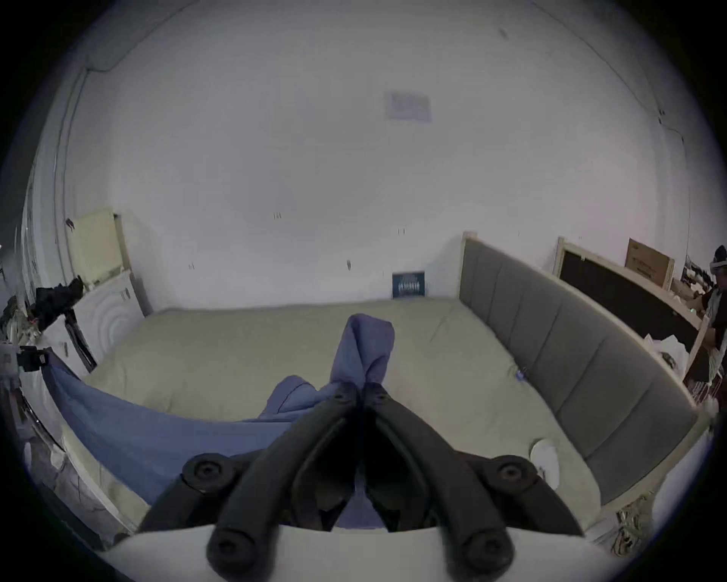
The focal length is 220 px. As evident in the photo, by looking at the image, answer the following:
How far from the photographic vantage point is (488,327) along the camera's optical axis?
0.746 metres

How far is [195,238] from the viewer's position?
38.45 inches

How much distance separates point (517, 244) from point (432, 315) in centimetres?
74.8

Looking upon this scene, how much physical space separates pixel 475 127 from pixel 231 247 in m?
1.438

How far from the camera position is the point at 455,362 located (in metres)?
0.629

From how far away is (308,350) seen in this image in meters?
0.761

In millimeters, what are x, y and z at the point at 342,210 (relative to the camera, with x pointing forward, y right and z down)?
(977, -101, -386)

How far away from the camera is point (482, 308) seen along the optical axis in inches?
32.01

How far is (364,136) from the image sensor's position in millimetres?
829

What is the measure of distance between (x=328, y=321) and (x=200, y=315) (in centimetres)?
80.7

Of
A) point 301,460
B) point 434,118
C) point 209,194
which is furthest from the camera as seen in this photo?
point 209,194

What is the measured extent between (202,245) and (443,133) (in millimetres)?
1422

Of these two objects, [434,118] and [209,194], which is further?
[209,194]

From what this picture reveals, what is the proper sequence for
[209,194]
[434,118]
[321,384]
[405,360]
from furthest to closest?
1. [209,194]
2. [434,118]
3. [405,360]
4. [321,384]

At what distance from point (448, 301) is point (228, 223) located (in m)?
1.213

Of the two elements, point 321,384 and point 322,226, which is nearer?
point 321,384

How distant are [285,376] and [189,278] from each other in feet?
3.327

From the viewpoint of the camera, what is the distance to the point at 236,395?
0.545m

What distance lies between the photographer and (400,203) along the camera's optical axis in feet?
3.183

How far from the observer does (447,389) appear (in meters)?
0.542

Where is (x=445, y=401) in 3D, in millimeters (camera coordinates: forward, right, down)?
(505, 221, 297)

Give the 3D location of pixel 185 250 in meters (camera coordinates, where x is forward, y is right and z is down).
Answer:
(0.999, -1.082, -0.248)

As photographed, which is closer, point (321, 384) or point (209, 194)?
point (321, 384)
